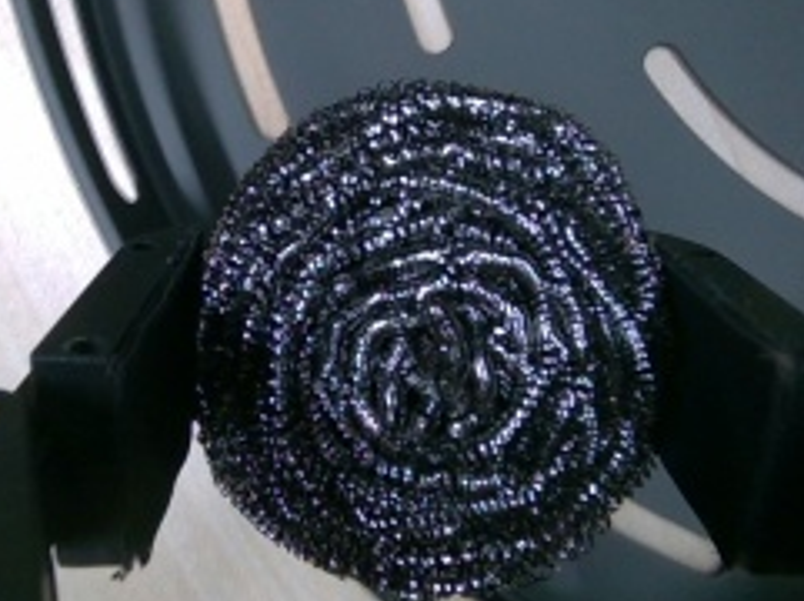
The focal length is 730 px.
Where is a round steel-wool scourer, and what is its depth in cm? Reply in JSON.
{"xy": [425, 375], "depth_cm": 6.4}
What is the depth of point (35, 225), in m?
0.167
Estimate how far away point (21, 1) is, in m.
0.163
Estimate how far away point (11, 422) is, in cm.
6.2
